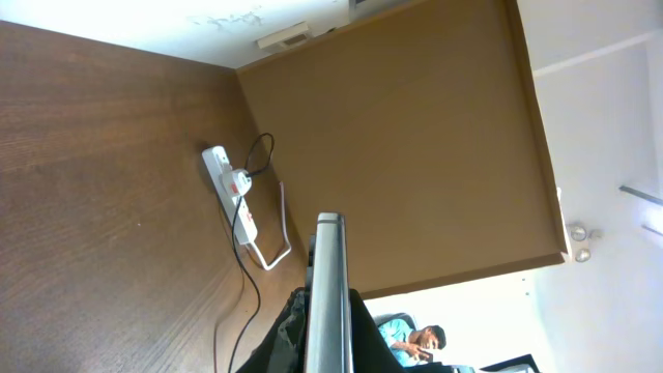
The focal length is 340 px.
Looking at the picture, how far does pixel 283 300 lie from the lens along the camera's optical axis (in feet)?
2.694

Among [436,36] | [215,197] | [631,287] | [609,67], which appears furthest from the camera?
[631,287]

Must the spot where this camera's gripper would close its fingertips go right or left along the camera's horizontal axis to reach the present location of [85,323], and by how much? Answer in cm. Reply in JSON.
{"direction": "left", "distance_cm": 24.1}

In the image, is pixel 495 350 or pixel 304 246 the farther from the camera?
pixel 495 350

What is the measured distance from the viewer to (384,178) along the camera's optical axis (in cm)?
103.3

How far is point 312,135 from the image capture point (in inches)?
40.42

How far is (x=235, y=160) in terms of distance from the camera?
0.802 meters

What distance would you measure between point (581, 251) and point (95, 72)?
309.8 centimetres

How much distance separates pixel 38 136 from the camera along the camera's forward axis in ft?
1.109

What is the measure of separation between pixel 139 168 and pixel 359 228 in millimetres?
730

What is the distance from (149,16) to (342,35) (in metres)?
0.602

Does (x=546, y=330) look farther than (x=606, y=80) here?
Yes

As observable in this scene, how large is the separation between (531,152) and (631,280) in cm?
246.5

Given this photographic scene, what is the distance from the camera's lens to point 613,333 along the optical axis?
2665mm

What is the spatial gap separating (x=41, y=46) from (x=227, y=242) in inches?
15.69

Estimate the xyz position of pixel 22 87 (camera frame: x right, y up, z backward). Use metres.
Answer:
(-0.314, 0.101, -0.338)

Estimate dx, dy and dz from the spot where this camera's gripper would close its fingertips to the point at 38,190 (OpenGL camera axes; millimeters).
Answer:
(-283, 31, -227)

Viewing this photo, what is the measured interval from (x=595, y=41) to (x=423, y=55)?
5.153 feet

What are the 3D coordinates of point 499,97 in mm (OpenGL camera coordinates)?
(472, 251, -943)

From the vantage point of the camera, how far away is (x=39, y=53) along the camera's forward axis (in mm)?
368

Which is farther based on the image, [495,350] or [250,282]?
[495,350]

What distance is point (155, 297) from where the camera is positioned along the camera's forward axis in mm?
424

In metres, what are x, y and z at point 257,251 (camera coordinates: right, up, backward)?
(-0.162, -0.139, -0.727)

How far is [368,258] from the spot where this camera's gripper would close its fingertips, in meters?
1.039

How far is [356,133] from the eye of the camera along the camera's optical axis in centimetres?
100.9

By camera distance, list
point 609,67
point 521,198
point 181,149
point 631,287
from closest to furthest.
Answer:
1. point 181,149
2. point 521,198
3. point 609,67
4. point 631,287

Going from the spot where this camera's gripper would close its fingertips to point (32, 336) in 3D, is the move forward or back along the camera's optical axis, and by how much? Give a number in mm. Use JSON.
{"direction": "forward", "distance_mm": 186}
